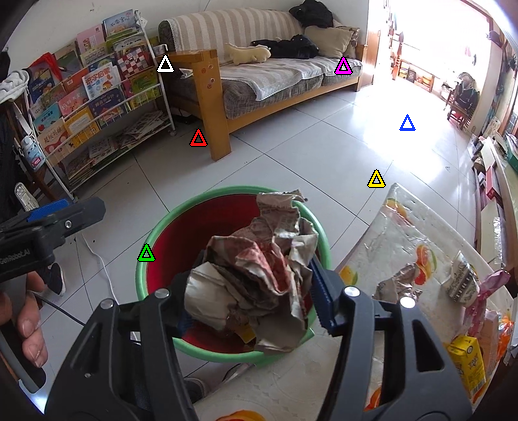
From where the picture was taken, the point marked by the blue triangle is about 1.426m away.
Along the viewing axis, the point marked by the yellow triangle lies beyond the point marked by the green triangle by 0.725m.
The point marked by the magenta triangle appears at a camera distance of 1.317m.
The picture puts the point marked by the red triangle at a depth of 1.220m.
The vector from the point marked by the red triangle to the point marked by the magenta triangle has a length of 1.386m.
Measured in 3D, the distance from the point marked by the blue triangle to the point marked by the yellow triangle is 1.155m.
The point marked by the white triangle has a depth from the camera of 0.924m.
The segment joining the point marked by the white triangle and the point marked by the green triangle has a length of 1.245m.
